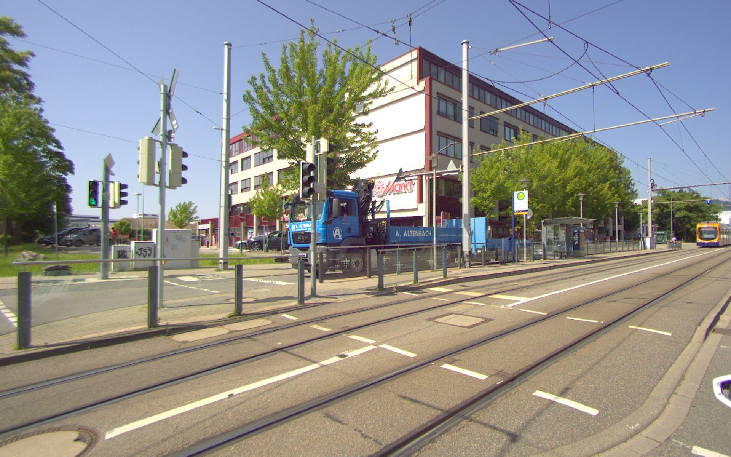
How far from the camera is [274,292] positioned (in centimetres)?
905

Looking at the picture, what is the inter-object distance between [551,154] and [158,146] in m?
37.0

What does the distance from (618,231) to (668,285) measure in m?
79.1

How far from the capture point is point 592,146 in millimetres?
41057

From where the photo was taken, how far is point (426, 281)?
36.2 ft

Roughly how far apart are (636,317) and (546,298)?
1.97 meters

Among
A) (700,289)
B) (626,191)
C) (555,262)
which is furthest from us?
(626,191)

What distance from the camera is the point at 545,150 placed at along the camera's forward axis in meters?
37.7

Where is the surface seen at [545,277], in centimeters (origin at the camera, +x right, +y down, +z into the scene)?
(602, 150, 1277)

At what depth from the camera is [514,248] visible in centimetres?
2005

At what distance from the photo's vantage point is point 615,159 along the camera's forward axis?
148 ft

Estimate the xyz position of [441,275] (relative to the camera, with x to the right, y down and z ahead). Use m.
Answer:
(2.31, 1.33, 11.81)

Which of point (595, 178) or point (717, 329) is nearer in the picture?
point (717, 329)

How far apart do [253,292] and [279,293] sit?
1.93 ft

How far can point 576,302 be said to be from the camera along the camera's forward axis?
7.97 meters

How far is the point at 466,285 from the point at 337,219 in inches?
192

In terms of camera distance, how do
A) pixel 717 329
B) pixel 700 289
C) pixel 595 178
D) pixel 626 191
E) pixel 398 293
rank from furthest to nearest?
pixel 626 191 > pixel 595 178 > pixel 700 289 > pixel 398 293 > pixel 717 329

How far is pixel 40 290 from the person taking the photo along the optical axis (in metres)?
9.69

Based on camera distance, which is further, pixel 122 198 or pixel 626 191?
pixel 626 191

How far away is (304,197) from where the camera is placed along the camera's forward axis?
926 centimetres

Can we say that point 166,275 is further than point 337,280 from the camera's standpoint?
Yes

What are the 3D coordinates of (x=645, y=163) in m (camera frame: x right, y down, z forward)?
(31.48, -7.39, 42.58)

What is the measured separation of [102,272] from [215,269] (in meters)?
3.59
